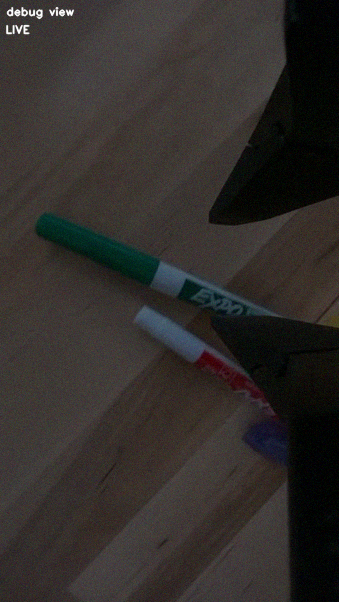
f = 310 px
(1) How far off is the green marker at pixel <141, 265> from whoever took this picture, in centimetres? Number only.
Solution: 12.0
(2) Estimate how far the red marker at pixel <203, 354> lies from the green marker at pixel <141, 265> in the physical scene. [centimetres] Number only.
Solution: 4.5
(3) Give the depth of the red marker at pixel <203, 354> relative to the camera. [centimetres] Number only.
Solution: 12.8
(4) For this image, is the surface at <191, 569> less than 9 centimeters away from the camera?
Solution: no
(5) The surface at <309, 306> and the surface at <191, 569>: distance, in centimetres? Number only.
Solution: 13.3
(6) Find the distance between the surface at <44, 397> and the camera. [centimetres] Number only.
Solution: 12.4
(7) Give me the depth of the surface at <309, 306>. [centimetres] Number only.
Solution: 13.8
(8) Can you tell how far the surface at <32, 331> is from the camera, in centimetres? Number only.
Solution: 12.1
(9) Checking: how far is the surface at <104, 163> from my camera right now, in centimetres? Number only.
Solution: 12.0
